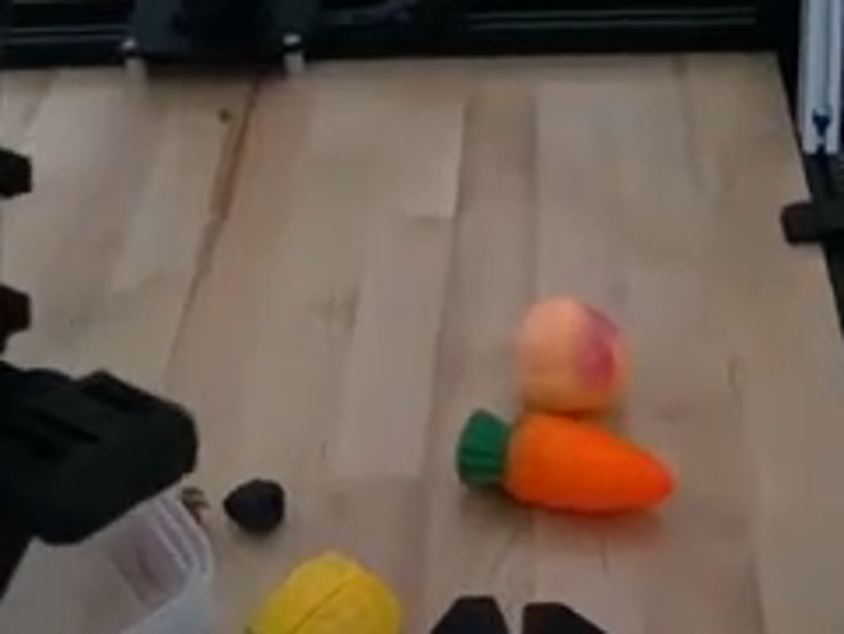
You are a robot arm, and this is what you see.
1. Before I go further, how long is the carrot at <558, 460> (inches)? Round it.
4
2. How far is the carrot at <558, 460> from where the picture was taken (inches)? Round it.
19
